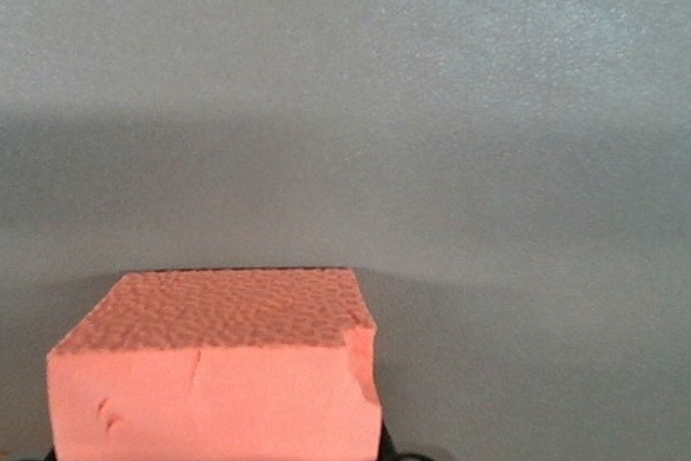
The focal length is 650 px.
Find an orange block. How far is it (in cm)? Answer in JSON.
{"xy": [214, 405], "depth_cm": 9.9}
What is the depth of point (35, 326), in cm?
17.3
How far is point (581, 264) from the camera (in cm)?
16.8
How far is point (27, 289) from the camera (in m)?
0.171
